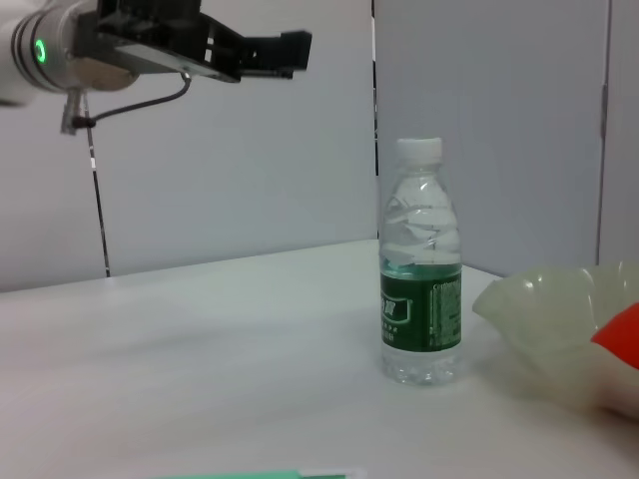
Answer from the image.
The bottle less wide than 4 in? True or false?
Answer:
True.
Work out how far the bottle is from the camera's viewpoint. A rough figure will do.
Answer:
Approximately 16 in.
